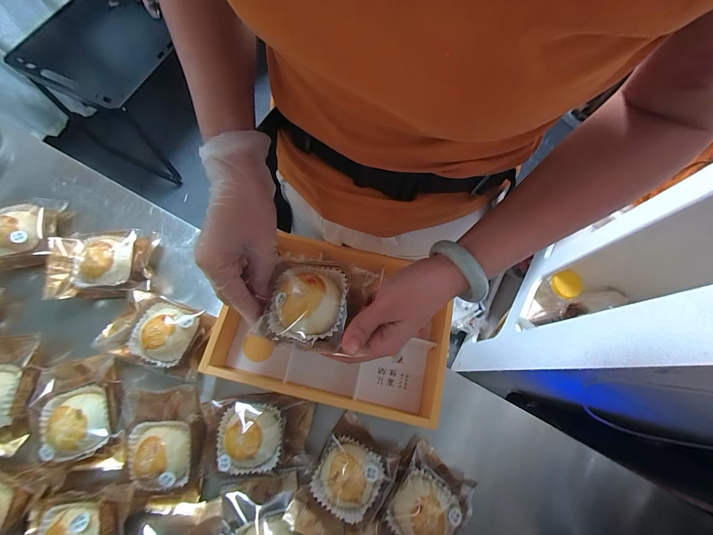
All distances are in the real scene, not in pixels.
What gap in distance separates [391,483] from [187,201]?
1482 mm

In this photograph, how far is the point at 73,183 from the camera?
1.518 ft

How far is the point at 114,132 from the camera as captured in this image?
4.697ft

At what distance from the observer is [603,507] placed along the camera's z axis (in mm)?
522

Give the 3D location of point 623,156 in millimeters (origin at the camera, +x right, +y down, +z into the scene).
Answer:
(194, -81, 231)

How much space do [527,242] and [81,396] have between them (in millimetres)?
463

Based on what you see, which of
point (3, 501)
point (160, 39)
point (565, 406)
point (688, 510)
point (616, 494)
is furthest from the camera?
point (160, 39)

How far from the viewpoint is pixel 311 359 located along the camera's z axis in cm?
41.2

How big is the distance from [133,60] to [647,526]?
1786mm

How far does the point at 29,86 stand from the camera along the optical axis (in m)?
1.317

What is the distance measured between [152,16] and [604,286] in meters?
1.719

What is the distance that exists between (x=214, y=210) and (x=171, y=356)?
20.7 centimetres

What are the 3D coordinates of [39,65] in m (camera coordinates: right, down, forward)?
(-1.102, -0.703, 1.107)

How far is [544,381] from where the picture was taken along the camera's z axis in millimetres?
767

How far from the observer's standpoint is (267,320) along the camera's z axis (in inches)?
10.74

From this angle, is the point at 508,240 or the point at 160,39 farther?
the point at 160,39

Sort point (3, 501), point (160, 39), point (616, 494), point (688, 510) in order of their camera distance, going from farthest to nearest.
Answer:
1. point (160, 39)
2. point (616, 494)
3. point (688, 510)
4. point (3, 501)

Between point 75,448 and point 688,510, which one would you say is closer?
point 75,448

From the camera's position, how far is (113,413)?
34.3 centimetres

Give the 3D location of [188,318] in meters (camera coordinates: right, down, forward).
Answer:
(-0.196, 0.059, 0.371)

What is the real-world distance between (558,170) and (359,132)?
0.534 ft

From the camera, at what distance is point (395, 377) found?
1.279 ft

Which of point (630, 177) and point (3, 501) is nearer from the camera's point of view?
point (630, 177)
